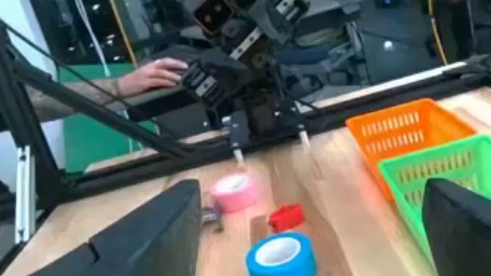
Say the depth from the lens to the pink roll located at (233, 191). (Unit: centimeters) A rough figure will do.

Approx. 58 centimeters.

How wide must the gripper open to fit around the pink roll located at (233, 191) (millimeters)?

Approx. 52 millimeters.

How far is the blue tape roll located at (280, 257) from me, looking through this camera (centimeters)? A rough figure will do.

Approx. 44 centimeters.

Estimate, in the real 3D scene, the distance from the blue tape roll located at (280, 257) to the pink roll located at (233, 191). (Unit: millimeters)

Approx. 154 millimeters.

